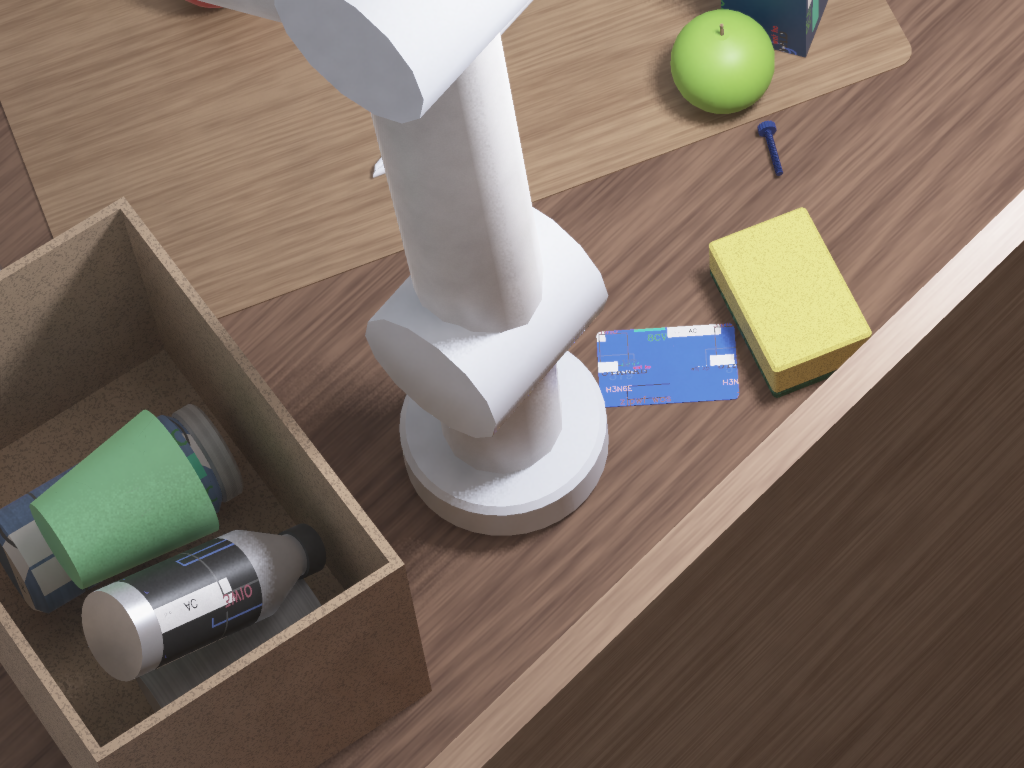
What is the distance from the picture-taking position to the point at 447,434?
83.38 inches

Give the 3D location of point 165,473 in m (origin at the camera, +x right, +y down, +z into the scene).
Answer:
(-0.197, 0.051, 2.001)

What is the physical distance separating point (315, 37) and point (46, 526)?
397mm

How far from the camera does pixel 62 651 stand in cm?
211.7

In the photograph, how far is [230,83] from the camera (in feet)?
7.588

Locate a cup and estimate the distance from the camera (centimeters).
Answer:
(124, 504), 199.7 centimeters

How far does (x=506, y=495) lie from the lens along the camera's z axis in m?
2.112

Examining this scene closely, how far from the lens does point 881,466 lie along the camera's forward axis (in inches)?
74.28

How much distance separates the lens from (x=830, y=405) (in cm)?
179.2

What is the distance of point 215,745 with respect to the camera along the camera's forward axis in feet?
6.462

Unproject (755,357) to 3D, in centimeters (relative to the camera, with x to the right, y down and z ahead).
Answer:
(15.1, -1.6, 218.0)

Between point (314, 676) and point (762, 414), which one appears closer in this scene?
point (314, 676)

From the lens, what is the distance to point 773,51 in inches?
88.58

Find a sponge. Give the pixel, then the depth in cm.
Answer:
(788, 301), 216.4 cm

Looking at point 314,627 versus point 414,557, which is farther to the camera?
point 414,557

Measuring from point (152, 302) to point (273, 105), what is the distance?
20.7cm

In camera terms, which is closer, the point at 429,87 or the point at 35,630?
the point at 429,87

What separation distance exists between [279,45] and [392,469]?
329mm

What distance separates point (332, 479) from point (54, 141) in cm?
43.8
